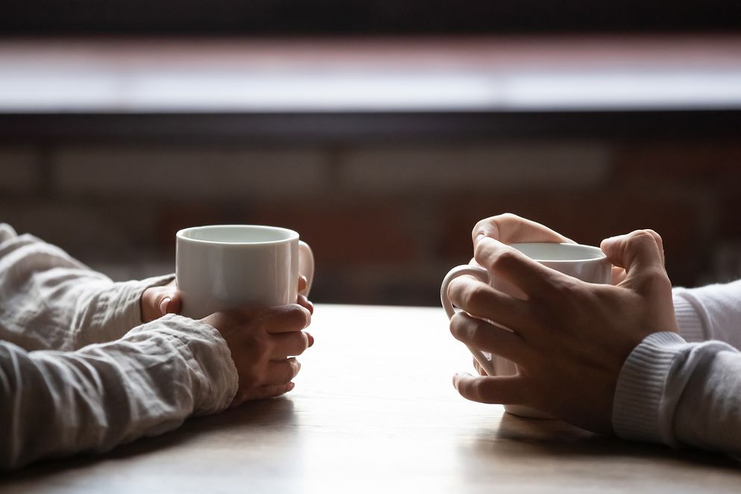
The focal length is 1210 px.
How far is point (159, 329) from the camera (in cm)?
79.2
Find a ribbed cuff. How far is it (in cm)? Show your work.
Location: (645, 389)
Edges: (635, 440), (659, 333)
Apparent span = √((659 − 635)² + (440 − 333)²) = 110 px
Actual span ≈ 6.9 cm
Distance from the camera = focal length × actual span ÷ apparent span = 1210 × 6.9 ÷ 110 = 75.9 cm
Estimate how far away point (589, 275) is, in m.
0.81
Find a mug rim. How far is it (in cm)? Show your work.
Location: (220, 242)
Edges: (175, 233), (298, 233)
Apparent span = 298 − 175 = 123 px
Actual span ≈ 8.6 cm
Distance from the camera = focal length × actual span ÷ apparent span = 1210 × 8.6 ÷ 123 = 84.6 cm
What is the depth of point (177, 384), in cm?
75.9
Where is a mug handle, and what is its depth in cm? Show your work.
Location: (451, 309)
Edges: (457, 266), (489, 374)
Apparent span = √((489 − 457)² + (374 − 266)²) = 113 px
Actual span ≈ 7.7 cm
Distance from the camera = focal length × actual span ÷ apparent span = 1210 × 7.7 ÷ 113 = 82.5 cm
